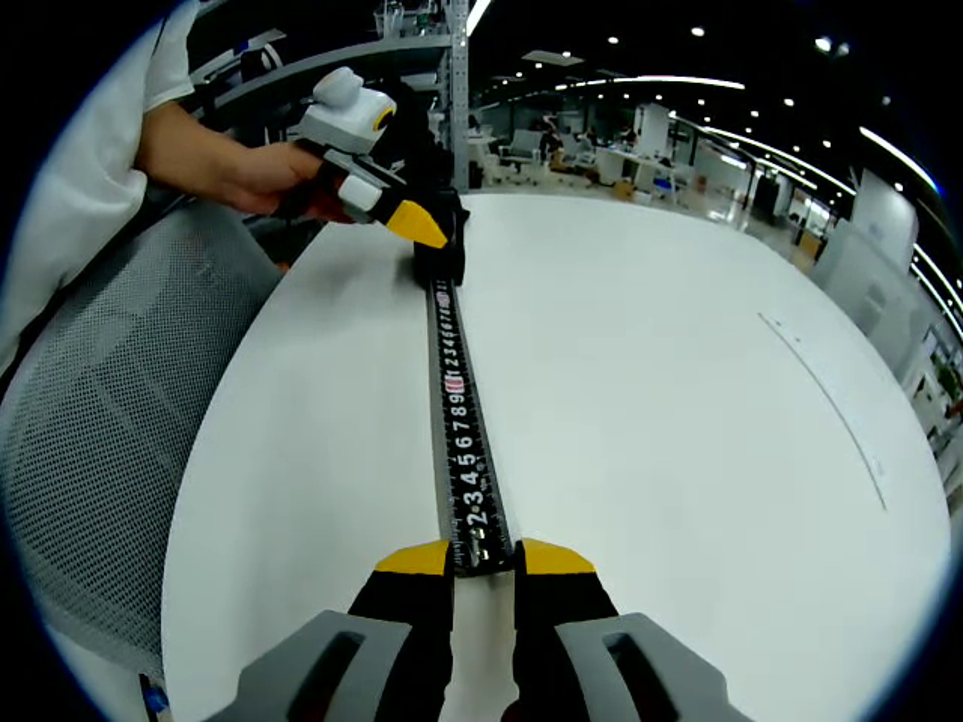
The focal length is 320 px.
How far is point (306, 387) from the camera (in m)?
0.192
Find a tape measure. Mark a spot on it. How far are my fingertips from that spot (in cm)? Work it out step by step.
Where the fingertips would meet: at (495, 527), depth ≈ 12.5 cm
Tape measure: at (479, 540), depth ≈ 11.0 cm
Forward = object depth − fingertip depth = 11.0 − 12.5 = -1.5 cm
Right of the fingertips ≈ -0.6 cm
Down from the fingertips ≈ -0.2 cm
Straight-line distance = √(forward² + right² + down²) = √((-1.5)² + (-0.6)² + (-0.2)²) = 1.6 cm
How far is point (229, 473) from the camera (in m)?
0.139
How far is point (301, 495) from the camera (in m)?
0.136
